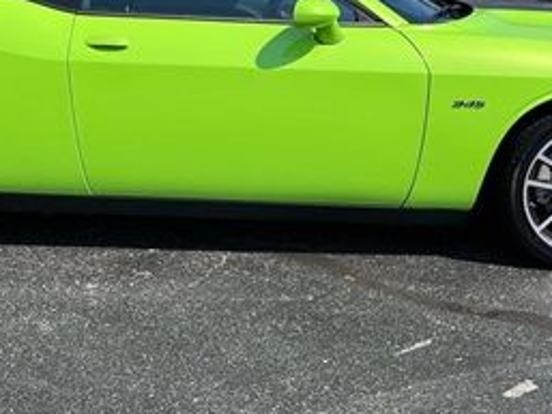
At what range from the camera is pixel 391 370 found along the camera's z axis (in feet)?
12.2

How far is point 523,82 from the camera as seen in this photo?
4.47m

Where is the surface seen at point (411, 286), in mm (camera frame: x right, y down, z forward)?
(534, 314, 4471)

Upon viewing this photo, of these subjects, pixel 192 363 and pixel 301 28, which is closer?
pixel 192 363

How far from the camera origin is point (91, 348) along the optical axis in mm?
3740

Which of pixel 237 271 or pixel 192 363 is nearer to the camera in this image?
pixel 192 363

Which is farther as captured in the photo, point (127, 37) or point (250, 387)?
point (127, 37)

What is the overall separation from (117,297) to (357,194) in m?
1.06

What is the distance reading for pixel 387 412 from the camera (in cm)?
342

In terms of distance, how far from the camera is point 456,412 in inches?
136

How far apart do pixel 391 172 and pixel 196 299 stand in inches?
37.2

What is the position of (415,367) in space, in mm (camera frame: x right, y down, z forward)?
(459, 533, 3741)

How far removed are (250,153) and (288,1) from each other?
0.65 m

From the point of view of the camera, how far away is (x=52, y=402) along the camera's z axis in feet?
11.0

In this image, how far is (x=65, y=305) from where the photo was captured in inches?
161

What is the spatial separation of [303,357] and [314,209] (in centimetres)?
91

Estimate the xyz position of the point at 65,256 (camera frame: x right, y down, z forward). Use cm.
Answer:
(-88, 21, 460)

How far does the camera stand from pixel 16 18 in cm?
432

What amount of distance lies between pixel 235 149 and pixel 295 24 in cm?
55

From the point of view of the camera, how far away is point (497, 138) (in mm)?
4517

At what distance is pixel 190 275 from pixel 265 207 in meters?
0.41
